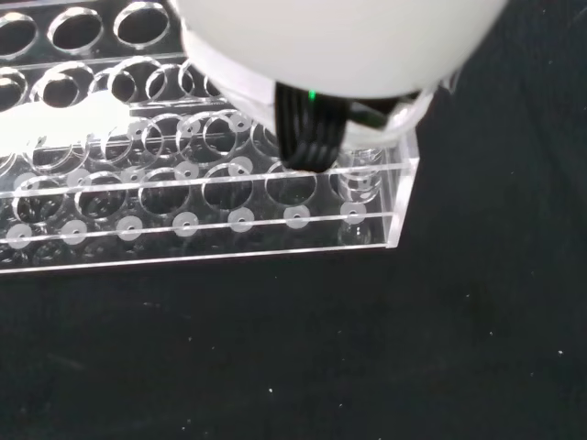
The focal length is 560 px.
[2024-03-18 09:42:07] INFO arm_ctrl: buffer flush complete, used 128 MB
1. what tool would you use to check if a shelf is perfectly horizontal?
a spirit level
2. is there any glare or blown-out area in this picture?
yes, there's a bright washed-out patch on the left side.
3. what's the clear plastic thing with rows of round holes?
a test tube rack
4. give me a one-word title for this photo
laboratory
5. please estimate depth for the rack seen at (x=212, y=196)
(in m) A rough figure will do.
0.24
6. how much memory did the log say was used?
the log says 128 MB was used.
